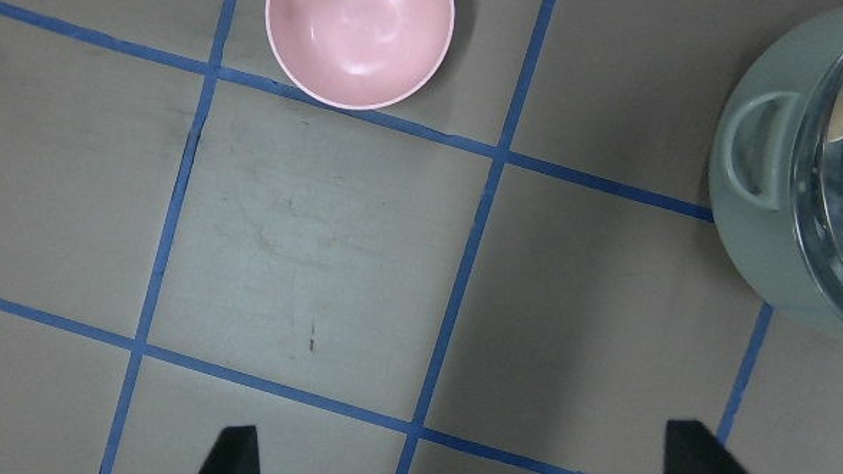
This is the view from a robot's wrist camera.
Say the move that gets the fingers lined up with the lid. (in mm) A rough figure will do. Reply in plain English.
Before approaching the lid, the arm must first move 241 millimeters to the right and 3 millimeters up.
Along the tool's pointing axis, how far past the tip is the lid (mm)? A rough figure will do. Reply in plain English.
The axial distance from the jaws to the lid is 241 millimeters.
